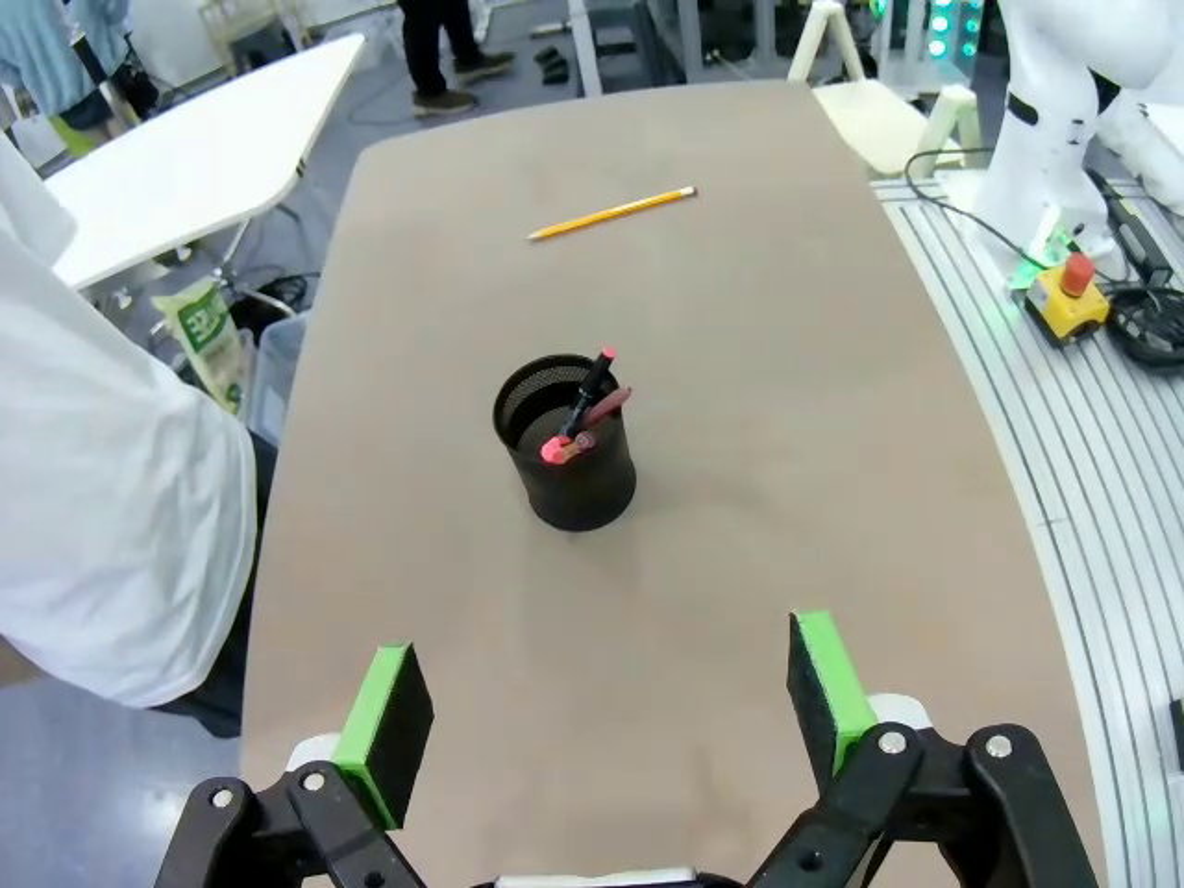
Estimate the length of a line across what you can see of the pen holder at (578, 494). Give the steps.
True size ≈ 12.4 cm
Edges: (530, 362), (605, 524)
Size in the image = √((605 - 530)² + (524 - 362)²) = 179 px
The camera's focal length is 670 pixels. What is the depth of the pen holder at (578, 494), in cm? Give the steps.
Distance from the camera = focal length × true size / size in the image = 670 × 12.4 / 179 = 46.4 cm
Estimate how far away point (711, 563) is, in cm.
45.6
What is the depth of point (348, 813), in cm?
8.9
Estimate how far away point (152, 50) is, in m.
3.084
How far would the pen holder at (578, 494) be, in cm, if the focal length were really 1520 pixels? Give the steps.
Distance from the camera = focal length × true size / size in the image = 1520 × 12.4 / 179 = 105.3 cm
